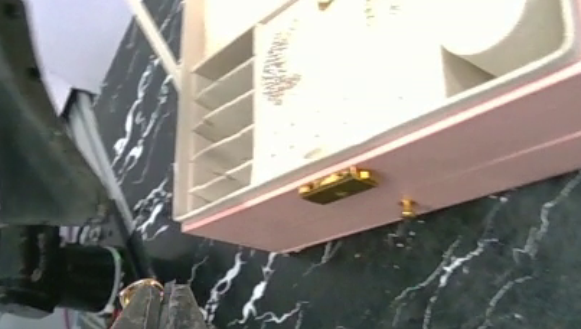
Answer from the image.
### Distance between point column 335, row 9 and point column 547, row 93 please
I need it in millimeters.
117 mm

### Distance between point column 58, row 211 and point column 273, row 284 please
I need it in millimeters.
200 mm

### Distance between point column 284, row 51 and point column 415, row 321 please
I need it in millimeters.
149 mm

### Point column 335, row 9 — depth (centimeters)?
30.2 cm

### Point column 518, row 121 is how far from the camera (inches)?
9.2 in

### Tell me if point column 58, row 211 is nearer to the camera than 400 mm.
Yes

